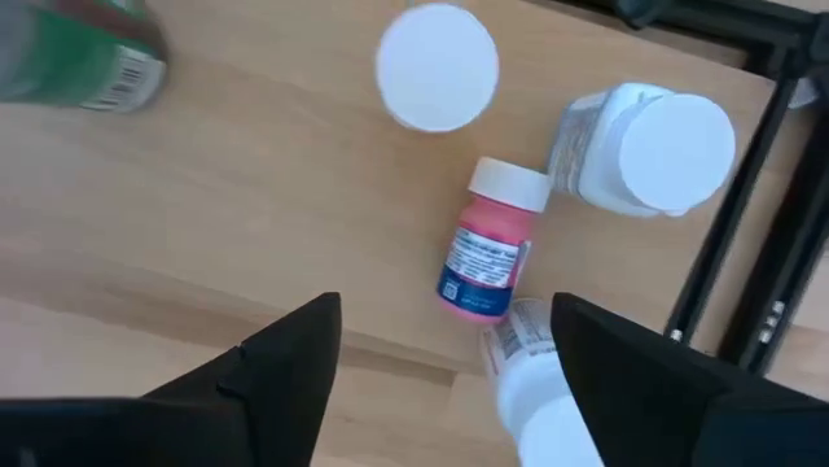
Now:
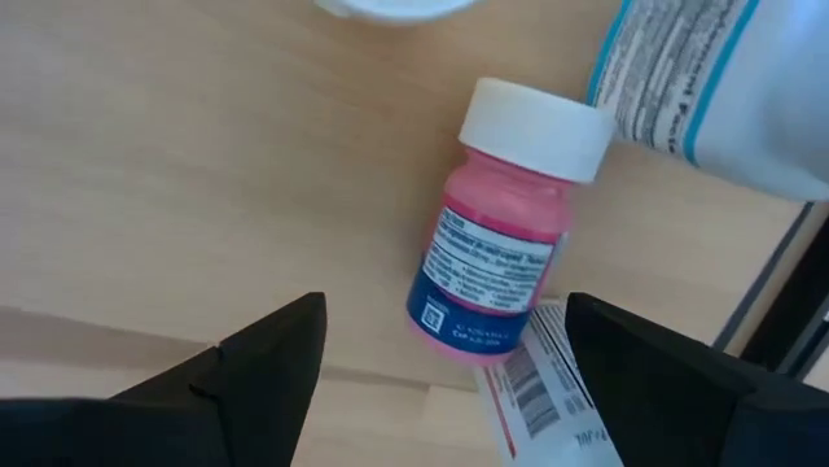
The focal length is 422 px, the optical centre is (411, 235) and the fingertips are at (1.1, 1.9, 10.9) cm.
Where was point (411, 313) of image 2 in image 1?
[437, 290]
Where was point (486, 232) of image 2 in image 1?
[481, 238]
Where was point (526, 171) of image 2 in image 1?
[504, 205]
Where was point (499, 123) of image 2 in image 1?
[488, 179]
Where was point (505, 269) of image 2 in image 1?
[492, 259]
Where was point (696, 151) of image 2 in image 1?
[582, 195]
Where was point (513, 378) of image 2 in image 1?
[501, 338]
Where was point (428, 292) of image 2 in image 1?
[448, 275]
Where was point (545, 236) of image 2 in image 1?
[515, 241]
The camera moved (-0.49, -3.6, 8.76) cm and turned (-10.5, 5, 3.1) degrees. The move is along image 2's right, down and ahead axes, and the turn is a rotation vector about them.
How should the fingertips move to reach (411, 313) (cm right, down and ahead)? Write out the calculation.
Same point in image 1: (437, 290)
Lens distortion: small
Without the rotation = (437, 290) rotated by (10.5, -5, -3.1) degrees = (401, 212)
Disparity in y = 212 - 313 = -101 px
Pixels from centre = 212 - 235 = -23 px
Depth = (focal length · move down - pixels from centre · move ahead) / disparity = (422 · (-3.6) - (-23) · 8.76) / (-101) = (-1519.2 - (-201.48)) / (-101) = -1317.72 / (-101) = 13.0 cm
Right of the camera = (x - centre x) · depth / focal length = (411 - 411) · 13.0 / 422 = 0.0 cm
Down from the camera = (y - centre y) · depth / focal length = (313 - 235) · 13.0 / 422 = 2.4 cm
Offset = (right, down, depth) - fingertips = (0.0, 2.4, 13.0) - (1.1, 1.9, 10.9) = (-1.1, 0.5, 2.1) cm
Between the fingers? no
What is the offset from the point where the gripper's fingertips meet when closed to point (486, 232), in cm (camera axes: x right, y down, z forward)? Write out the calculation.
Same point in image 1: (481, 238)
Lens distortion: small
Without the rotation = (481, 238) rotated by (10.5, -5, -3.1) degrees = (442, 157)
Disparity in y = 157 - 232 = -75 px
Pixels from centre = 157 - 235 = -78 px
Depth = (focal length · move down - pixels from centre · move ahead) / disparity = (422 · (-3.6) - (-78) · 8.76) / (-75) = (-1519.2 - (-683.28)) / (-75) = -835.92 / (-75) = 11.1 cm
Right of the camera = (x - centre x) · depth / focal length = (486 - 411) · 11.1 / 422 = 2.0 cm
Down from the camera = (y - centre y) · depth / focal length = (232 - 235) · 11.1 / 422 = -0.1 cm
Offset = (right, down, depth) - fingertips = (2.0, -0.1, 11.1) - (1.1, 1.9, 10.9) = (0.9, -2.0, 0.2) cm
Between the fingers? maybe
